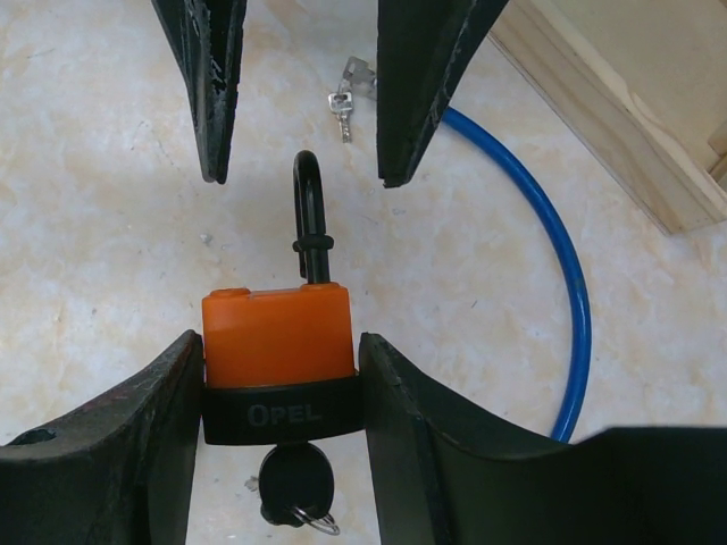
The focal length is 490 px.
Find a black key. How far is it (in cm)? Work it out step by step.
Location: (297, 483)
Opposite edges: (260, 489), (333, 481)
Apparent span = √((333 − 260)² + (489 − 481)²) = 73 px
Real span ≈ 2.1 cm
Depth = focal length × real span / apparent span = 490 × 2.1 / 73 = 14.1 cm
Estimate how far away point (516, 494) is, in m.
0.050
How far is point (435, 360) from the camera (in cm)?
36.2
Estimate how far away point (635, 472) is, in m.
0.035
